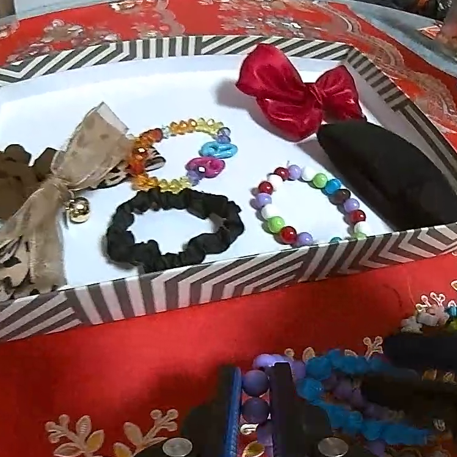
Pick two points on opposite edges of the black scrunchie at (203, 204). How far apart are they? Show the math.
Actual span ≈ 7.0 cm
Edge pixels: (105, 238), (239, 214)
Apparent span = √((239 − 105)² + (238 − 214)²) = 136 px
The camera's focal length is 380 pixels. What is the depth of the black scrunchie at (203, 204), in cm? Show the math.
Distance from the camera = focal length × actual span / apparent span = 380 × 7.0 / 136 = 19.6 cm
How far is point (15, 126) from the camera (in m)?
0.226
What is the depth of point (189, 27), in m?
0.360
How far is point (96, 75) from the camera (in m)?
0.257
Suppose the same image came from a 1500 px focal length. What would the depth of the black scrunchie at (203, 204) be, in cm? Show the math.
Distance from the camera = focal length × actual span / apparent span = 1500 × 7.0 / 136 = 77.2 cm
